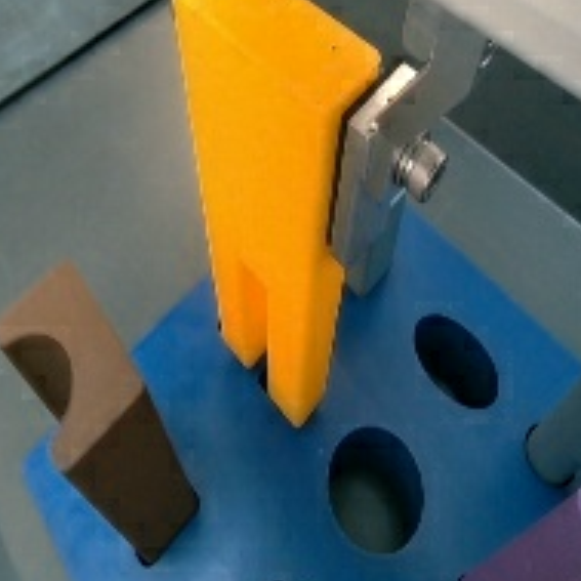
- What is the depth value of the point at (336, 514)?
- ~26.5 centimetres
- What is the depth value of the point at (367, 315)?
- ~26.1 centimetres
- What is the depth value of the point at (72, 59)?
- ~42.6 centimetres
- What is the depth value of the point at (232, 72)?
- ~11.9 centimetres
